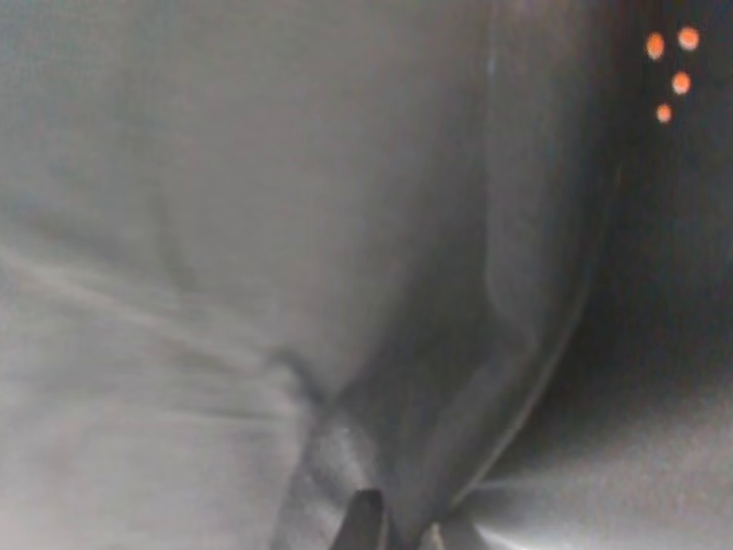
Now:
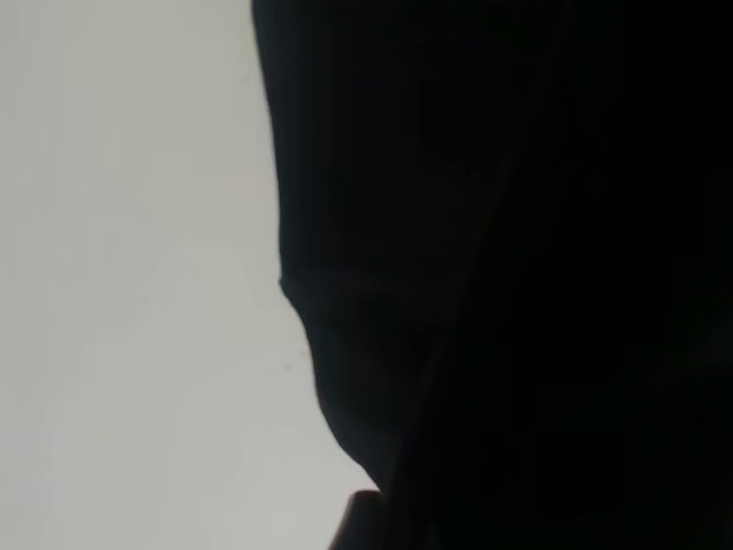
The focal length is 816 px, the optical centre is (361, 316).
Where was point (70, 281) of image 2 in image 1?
out of view
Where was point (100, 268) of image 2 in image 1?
out of view
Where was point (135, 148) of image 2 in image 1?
out of view
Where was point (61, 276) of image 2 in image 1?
out of view
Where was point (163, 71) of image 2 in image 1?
out of view
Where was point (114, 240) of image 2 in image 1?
out of view
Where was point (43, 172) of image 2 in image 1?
out of view
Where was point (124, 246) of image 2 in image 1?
out of view
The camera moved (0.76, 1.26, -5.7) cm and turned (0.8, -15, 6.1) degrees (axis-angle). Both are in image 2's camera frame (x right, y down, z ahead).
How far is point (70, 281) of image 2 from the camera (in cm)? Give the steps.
Match in image 1: out of view, so can't triangulate
Depth ≈ 32.6 cm
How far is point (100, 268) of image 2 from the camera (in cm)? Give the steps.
Match in image 1: out of view, so can't triangulate
Depth ≈ 31.5 cm
